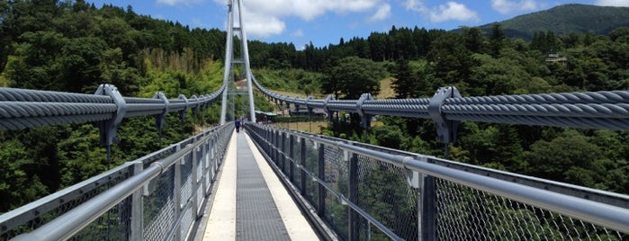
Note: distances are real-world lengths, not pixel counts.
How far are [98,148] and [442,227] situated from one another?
127ft

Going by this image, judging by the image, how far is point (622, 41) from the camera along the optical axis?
237ft

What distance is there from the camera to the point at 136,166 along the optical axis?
2.75m

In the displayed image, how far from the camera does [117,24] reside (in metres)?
66.6

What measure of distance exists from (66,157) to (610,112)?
39.2 metres

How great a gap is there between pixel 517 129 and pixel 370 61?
34.1 metres

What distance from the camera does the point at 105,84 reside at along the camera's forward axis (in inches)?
236

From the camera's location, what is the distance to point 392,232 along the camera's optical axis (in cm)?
316

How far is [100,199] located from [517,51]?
85.1m

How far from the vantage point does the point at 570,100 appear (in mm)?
3061

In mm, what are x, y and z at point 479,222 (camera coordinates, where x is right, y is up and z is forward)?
(620, -384, 1952)

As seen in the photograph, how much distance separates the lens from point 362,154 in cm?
370

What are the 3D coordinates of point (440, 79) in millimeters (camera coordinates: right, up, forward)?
(15325, 4981, 63094)

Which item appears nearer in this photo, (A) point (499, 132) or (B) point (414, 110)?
(B) point (414, 110)

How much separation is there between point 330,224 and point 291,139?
11.3 ft

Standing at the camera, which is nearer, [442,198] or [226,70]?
[442,198]

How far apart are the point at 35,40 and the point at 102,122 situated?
56037 mm

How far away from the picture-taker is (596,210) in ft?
3.68

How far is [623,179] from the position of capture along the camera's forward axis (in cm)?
3275

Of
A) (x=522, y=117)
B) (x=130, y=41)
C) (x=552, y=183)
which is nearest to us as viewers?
(x=552, y=183)

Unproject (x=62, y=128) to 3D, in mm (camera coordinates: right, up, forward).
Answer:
(-19082, -579, 39281)

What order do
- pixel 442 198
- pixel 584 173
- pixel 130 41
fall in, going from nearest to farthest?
pixel 442 198, pixel 584 173, pixel 130 41

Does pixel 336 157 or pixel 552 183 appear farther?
pixel 336 157
